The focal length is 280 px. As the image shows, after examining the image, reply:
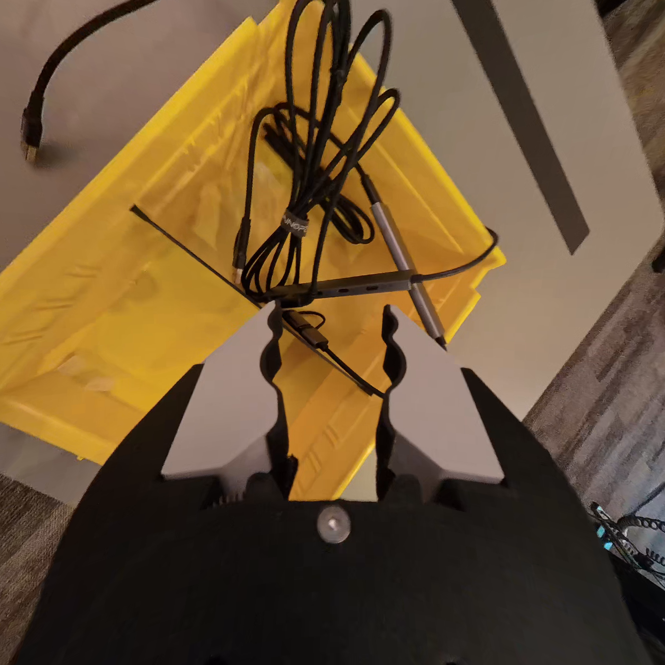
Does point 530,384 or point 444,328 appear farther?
point 530,384

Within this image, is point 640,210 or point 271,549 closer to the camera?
point 271,549

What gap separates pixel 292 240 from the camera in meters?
0.218

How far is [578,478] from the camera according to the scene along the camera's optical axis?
1.666m

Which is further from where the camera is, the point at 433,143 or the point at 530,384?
the point at 530,384

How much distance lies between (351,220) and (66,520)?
1.235 m

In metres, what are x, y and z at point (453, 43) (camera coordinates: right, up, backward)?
(0.123, 0.293, -0.283)

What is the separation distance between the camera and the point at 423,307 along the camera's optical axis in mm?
192

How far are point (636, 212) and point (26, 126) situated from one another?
688 mm

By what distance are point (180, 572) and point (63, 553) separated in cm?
2.4

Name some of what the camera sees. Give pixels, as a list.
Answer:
- divider (185, 249)

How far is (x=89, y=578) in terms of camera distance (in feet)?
0.151

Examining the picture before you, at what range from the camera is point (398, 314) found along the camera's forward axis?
12.0cm

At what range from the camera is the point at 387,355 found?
0.107 meters

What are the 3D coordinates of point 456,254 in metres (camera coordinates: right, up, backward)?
(0.104, 0.066, -0.234)

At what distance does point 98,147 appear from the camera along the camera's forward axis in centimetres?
20.4

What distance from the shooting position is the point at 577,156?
361mm

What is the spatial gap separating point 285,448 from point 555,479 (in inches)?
2.52
